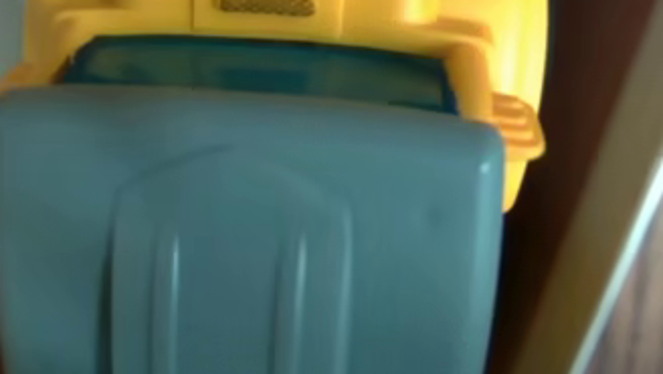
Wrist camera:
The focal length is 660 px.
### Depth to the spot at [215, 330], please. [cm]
Around 6.2 centimetres

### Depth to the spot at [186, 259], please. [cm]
Around 6.0 centimetres

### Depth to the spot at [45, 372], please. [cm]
Around 6.4 centimetres

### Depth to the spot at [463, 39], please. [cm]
Around 7.0 centimetres

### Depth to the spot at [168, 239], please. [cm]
Around 6.0 centimetres

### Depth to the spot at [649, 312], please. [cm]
Around 21.4 centimetres

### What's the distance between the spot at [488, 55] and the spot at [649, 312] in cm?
Around 17.4 centimetres

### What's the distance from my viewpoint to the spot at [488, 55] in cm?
Around 7.0 centimetres

